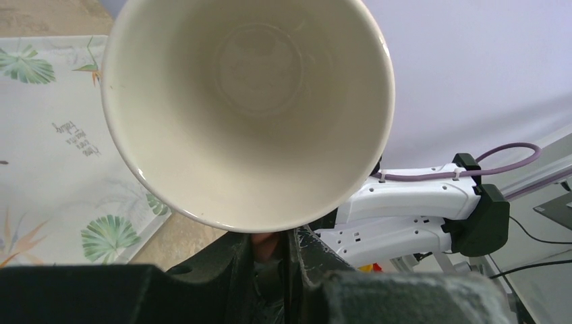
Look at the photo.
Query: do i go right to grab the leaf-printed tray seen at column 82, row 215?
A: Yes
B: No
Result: B
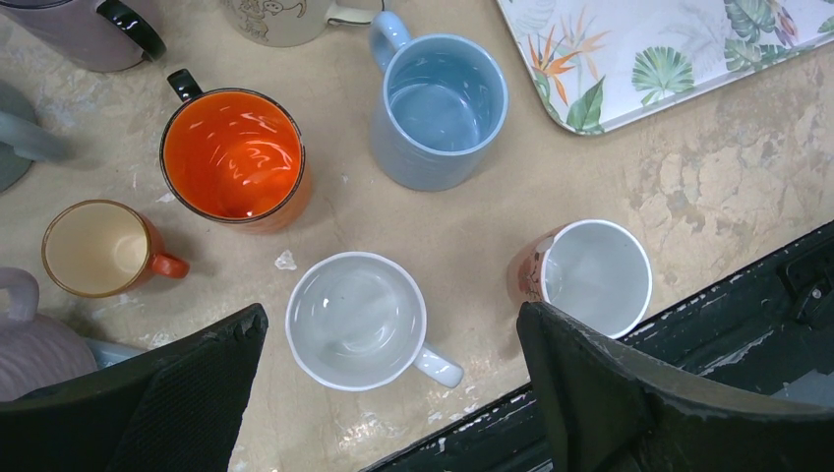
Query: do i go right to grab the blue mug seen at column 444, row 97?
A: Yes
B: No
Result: A
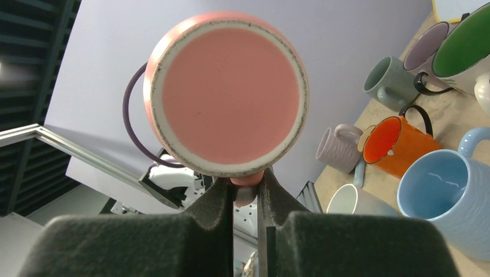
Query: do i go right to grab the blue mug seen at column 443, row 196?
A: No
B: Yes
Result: B
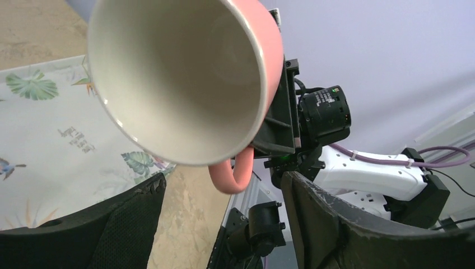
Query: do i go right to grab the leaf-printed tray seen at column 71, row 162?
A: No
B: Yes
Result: A
